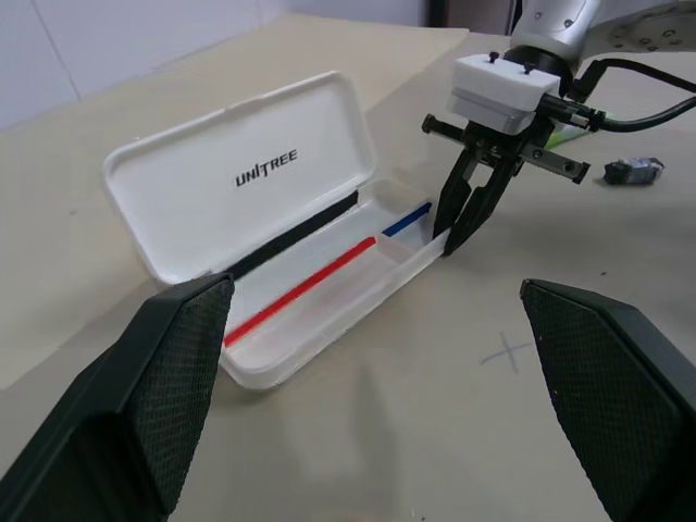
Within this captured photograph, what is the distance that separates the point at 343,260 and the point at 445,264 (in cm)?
7.0

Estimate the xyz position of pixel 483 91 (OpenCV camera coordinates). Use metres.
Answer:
(0.077, -0.096, 0.240)

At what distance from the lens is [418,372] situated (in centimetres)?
23.1

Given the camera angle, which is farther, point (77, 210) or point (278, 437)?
point (77, 210)

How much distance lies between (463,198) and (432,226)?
3.2 centimetres

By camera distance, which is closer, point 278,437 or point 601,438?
point 601,438

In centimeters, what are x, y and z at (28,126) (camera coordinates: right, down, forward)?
(-40.5, -17.3, 53.9)

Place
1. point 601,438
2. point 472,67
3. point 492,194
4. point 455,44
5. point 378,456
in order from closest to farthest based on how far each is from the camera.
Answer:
point 601,438 → point 378,456 → point 472,67 → point 492,194 → point 455,44

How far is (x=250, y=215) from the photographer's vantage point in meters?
0.29

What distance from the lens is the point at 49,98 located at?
0.57 meters

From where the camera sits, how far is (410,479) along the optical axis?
19.0cm

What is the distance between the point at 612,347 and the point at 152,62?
760 millimetres

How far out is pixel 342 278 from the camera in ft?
0.94

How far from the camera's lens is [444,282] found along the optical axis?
11.02 inches

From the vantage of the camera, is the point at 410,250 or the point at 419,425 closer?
the point at 419,425

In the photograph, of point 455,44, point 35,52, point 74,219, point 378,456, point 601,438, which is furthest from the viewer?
point 455,44

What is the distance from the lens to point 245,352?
24.5 cm

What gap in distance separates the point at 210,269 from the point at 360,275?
0.10m

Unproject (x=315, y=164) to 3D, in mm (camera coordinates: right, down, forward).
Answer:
(-23, -72, 315)

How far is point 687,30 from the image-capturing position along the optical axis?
243 mm

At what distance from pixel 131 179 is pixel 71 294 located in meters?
0.12

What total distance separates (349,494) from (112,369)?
15.5 cm

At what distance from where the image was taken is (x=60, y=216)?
0.37 m
